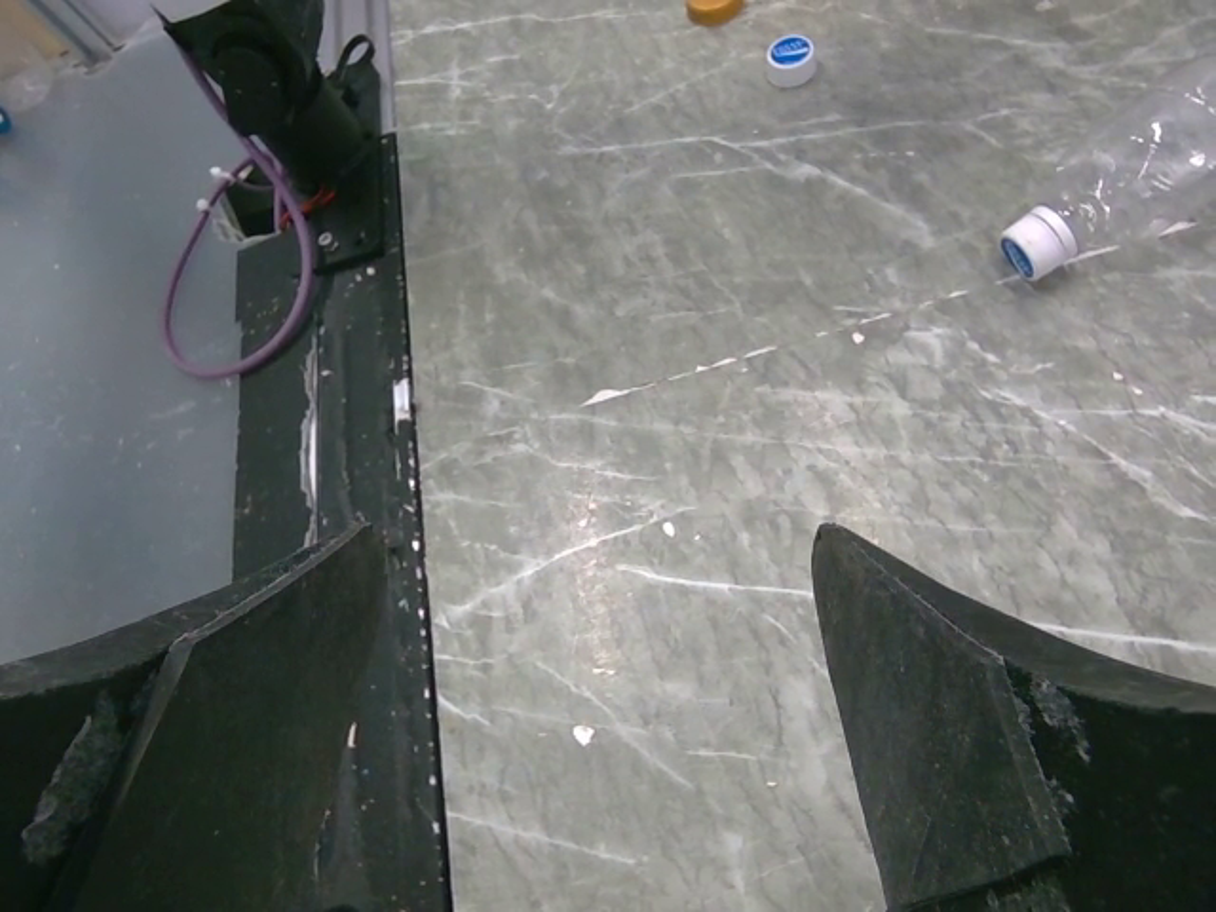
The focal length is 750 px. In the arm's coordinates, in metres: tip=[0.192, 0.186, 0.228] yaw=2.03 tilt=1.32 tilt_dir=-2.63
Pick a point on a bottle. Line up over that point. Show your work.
Bottle: pixel (1133, 181)
Spot straight below the gripper: (726, 691)
Gap right in the image ≈ 0.230 m
Gap up in the image ≈ 0.248 m
Image right, in the arm's axes = (cos(yaw), sin(yaw)) = (cos(2.03), sin(2.03)) = (-0.443, 0.896)
Image up, in the arm's axes = (-sin(yaw), cos(yaw)) = (-0.896, -0.443)
Move = gap right × image right + gap up × image up = 0.230 × (-0.443, 0.896) + 0.248 × (-0.896, -0.443) = (-0.324, 0.096) m
Goal = tip + move = (0.192, 0.186) + (-0.324, 0.096) = (-0.132, 0.282) m
Distance to move = √((-0.324)² + 0.096²) = 0.338 m
Lined up to begin with (within 0.02 m)? 0.338 ≥ 0.02, so no
